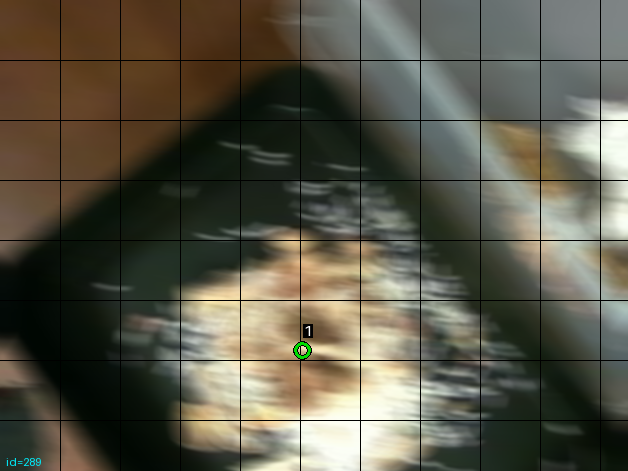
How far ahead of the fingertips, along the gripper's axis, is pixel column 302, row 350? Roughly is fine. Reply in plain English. 169mm or so.
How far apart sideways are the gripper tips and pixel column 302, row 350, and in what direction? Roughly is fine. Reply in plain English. About 25mm to the left.
